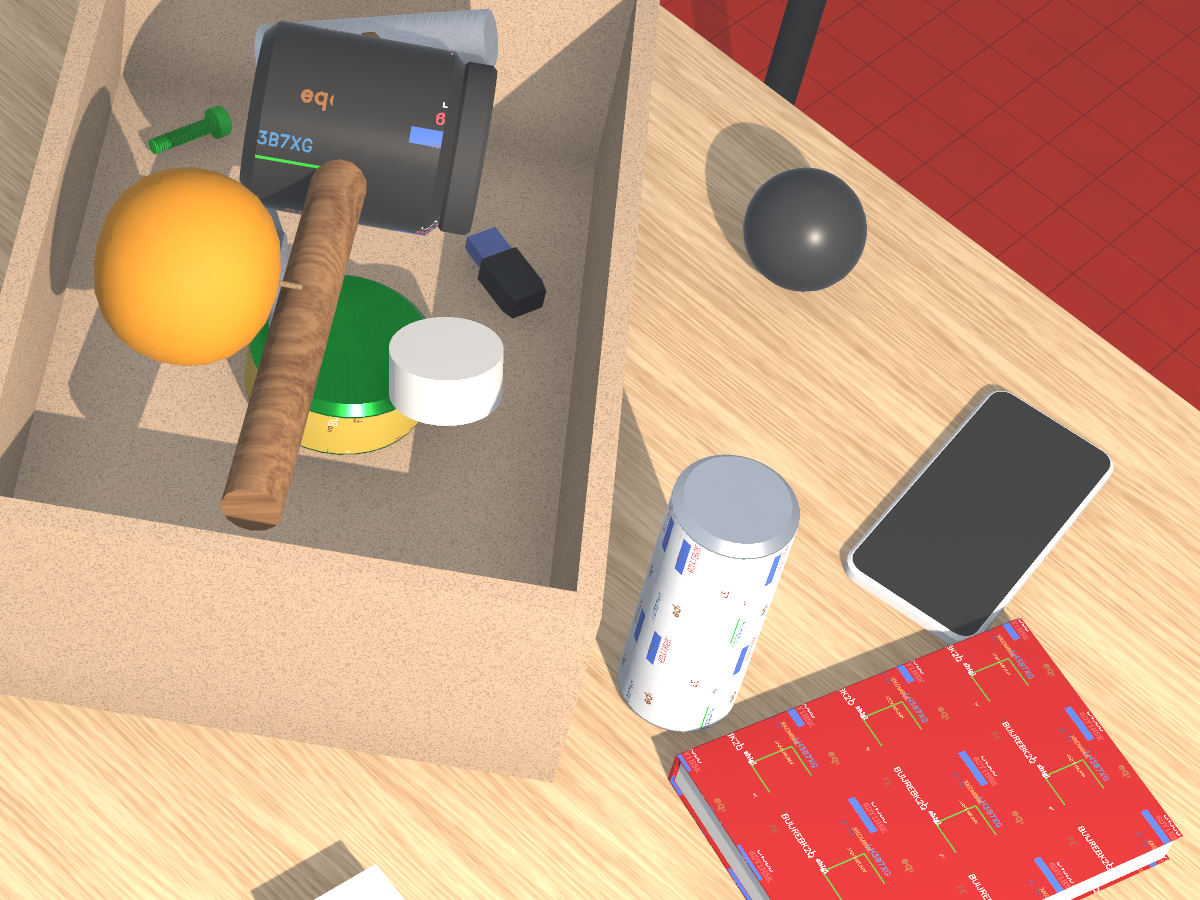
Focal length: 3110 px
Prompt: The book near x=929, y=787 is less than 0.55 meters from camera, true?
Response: No.

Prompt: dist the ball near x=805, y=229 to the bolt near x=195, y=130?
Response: 0.30 meters.

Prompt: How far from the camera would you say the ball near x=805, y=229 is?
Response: 1.48 meters.

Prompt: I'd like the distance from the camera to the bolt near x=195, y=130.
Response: 1.50 meters.

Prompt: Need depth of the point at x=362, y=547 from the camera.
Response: 1.37 meters.

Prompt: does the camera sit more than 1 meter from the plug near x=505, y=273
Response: Yes.

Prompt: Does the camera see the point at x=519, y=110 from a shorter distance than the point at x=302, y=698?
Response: No.

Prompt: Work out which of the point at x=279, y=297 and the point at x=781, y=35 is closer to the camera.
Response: The point at x=279, y=297.

